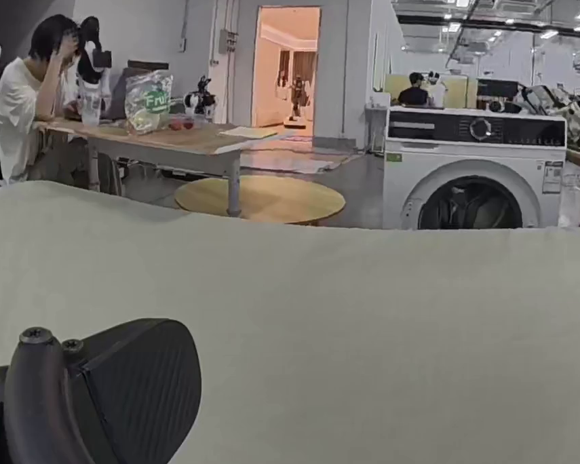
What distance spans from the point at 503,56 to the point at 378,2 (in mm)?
2900

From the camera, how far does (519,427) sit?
30.2 cm

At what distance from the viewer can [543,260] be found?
2.142 ft

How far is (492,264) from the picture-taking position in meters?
0.669

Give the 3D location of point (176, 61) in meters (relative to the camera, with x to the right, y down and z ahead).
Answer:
(-1.968, -2.559, 5.748)

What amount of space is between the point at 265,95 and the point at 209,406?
22.234 feet

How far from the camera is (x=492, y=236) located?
2.691ft

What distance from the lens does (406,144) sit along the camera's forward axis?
1.115 m

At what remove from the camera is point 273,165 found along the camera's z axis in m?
4.708

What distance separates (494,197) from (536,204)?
142 mm

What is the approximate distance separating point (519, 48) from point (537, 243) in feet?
24.798

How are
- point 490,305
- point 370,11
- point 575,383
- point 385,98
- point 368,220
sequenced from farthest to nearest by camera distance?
1. point 385,98
2. point 370,11
3. point 368,220
4. point 490,305
5. point 575,383

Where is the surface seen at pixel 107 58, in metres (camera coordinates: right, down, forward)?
(-1.878, -1.497, 3.329)

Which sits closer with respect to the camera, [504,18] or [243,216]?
[243,216]

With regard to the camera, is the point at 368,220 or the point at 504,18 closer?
the point at 368,220

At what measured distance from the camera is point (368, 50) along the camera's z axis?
5553 mm

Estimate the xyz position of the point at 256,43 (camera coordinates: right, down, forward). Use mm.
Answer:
(-705, -3062, 5983)

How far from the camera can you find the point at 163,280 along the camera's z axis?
2.137 ft

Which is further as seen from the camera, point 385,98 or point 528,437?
point 385,98

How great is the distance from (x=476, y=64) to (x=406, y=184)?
6.900m

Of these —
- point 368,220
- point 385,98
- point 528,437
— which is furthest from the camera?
point 385,98

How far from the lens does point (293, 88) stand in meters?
6.529

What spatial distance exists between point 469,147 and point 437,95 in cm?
541.3
